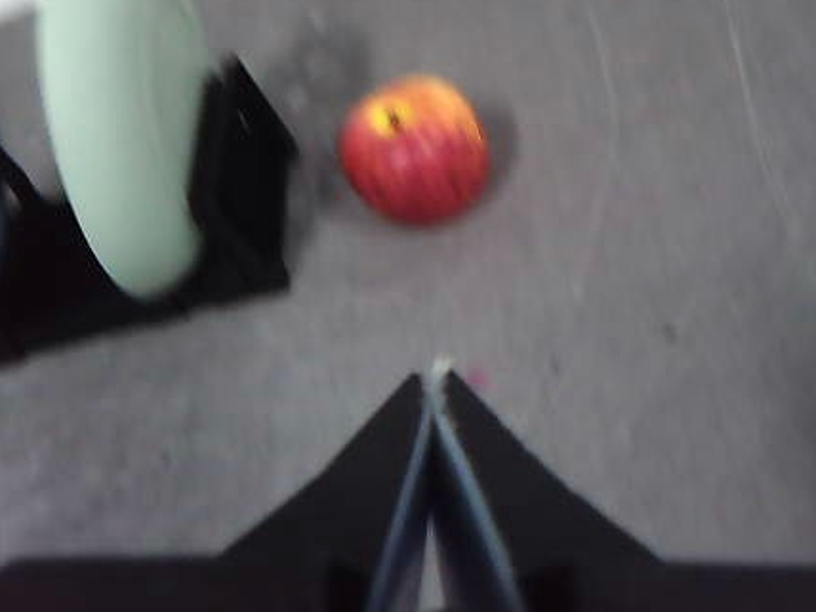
Hey, is the plate at (x=126, y=60) within 20 inches of your fingertips right now?

Yes

Give the straight-line distance between the apple and the tool tip. (in inches) Leave out the unit.

11.2

